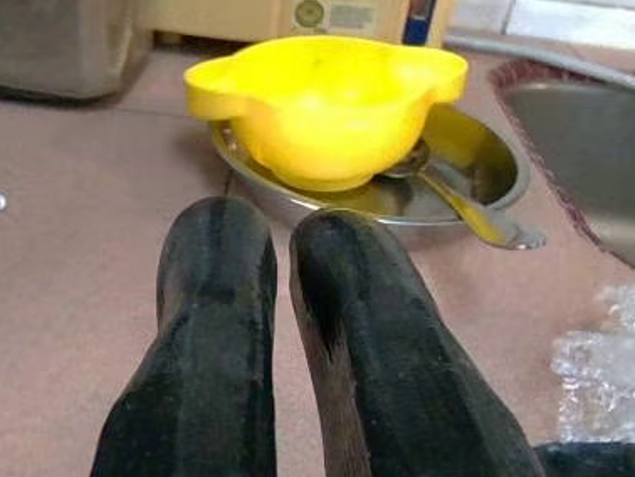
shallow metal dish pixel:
462,165
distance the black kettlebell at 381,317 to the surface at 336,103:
no black kettlebell in view
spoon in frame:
yes
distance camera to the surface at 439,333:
7.3 centimetres
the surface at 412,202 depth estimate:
34.5 centimetres
